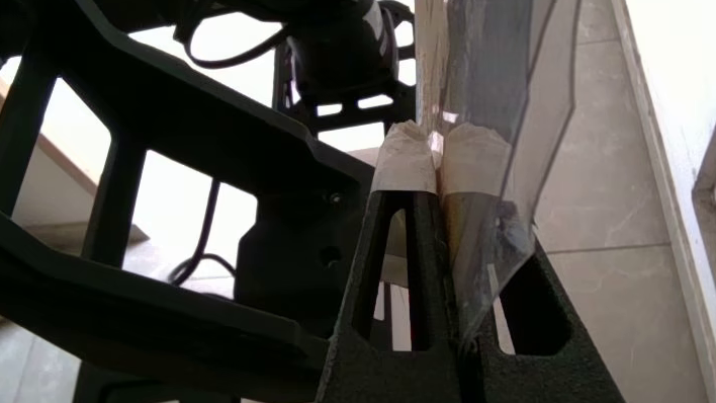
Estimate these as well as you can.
<question>pixel (631,331) or pixel (250,339) nearer to camera</question>
<answer>pixel (250,339)</answer>
<question>Please report the distance between the lens and pixel (633,90).</question>
<answer>5.2 feet</answer>
<question>Could you tell me how far apart pixel (563,185) and pixel (631,331) really are?</question>
<answer>1.2 feet</answer>
<question>Next, the distance between pixel (712,345) and pixel (250,339).</question>
<answer>4.0 feet</answer>
<question>Range to pixel (638,105)?</question>
<answer>5.1 feet</answer>
<question>Tell me the distance between the camera and pixel (563,185).</question>
<answer>5.0 feet</answer>
<question>Of pixel (630,149) and pixel (712,345), is the latter farther from the camera?</question>
<answer>no</answer>
